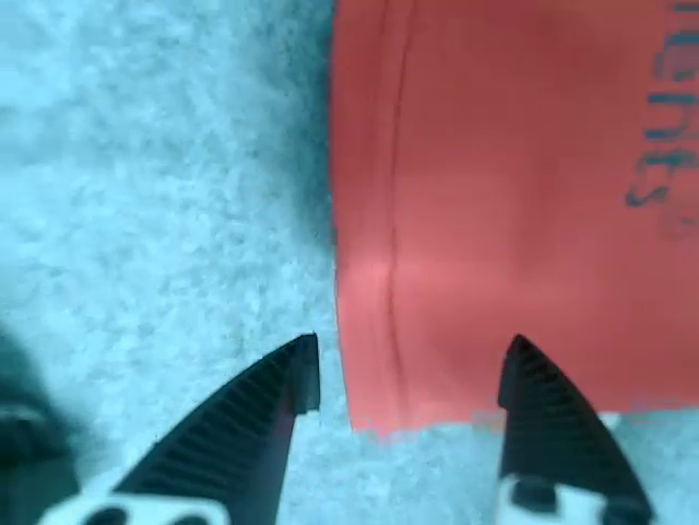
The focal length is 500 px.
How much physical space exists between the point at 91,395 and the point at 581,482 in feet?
0.50

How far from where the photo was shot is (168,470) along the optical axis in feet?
0.28

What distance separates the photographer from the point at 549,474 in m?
0.08

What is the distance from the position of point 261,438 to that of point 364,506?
0.14m

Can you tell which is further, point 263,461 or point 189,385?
point 189,385

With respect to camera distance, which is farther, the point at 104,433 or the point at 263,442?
the point at 104,433

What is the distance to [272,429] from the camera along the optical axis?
0.10 metres

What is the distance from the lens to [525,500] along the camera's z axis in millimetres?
75

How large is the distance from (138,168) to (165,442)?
66mm

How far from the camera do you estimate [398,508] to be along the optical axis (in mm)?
216

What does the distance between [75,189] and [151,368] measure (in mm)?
66

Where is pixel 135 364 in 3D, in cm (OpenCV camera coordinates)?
(-6.6, 3.5, 16.1)

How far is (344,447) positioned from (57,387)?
10.4 centimetres

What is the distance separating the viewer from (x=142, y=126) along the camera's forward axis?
11.7cm

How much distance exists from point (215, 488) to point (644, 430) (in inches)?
6.95

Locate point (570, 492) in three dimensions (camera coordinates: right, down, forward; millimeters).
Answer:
(35, 36, 76)

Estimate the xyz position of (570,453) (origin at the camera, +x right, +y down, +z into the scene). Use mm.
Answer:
(40, 34, 86)

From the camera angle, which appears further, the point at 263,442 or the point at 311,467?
the point at 311,467

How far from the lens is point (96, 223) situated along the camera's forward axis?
0.425 ft

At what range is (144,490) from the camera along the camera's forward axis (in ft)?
0.26

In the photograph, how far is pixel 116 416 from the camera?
176 millimetres
